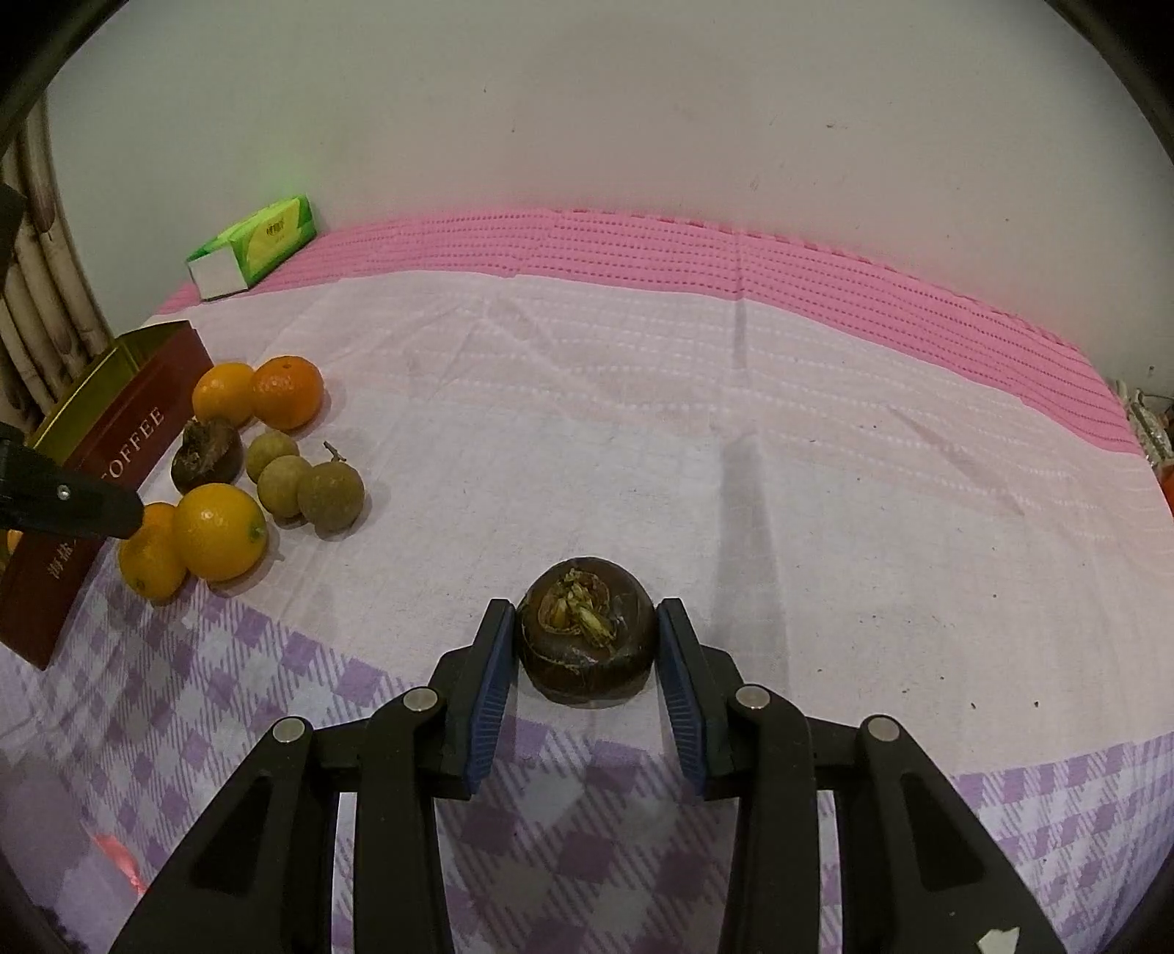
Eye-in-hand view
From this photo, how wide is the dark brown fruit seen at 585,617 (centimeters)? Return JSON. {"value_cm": 3.4}
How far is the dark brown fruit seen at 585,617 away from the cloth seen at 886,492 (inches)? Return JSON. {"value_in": 5.5}
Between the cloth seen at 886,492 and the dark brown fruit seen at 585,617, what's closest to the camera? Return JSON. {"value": "dark brown fruit"}
